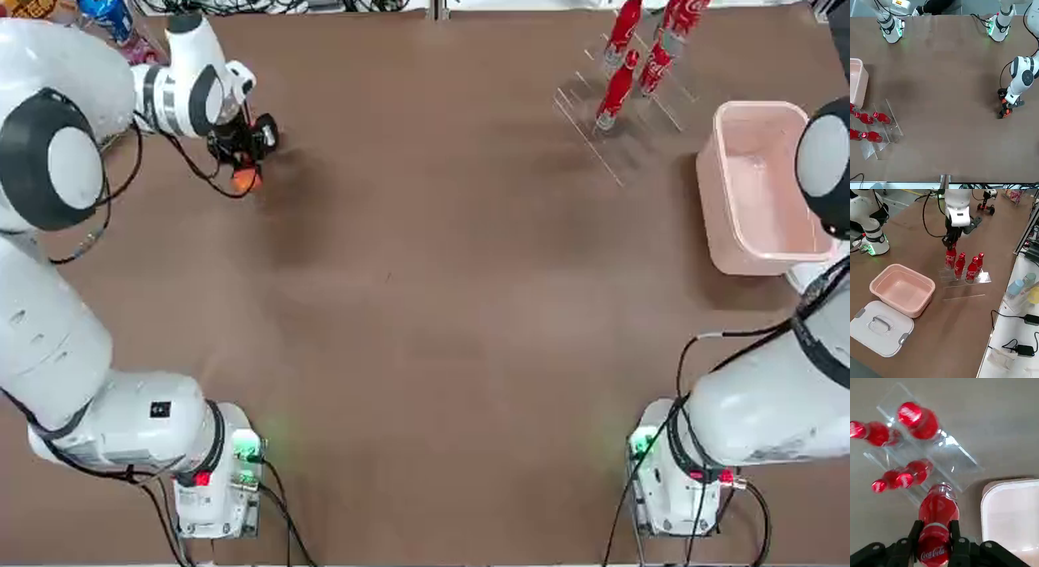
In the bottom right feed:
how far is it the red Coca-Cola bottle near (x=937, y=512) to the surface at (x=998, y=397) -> It comes to 0.442 metres.
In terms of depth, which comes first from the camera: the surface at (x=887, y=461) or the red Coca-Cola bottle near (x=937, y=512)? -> The red Coca-Cola bottle near (x=937, y=512) is nearer the lens.
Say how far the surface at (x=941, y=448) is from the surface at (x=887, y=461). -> Estimated: 0.189 metres.
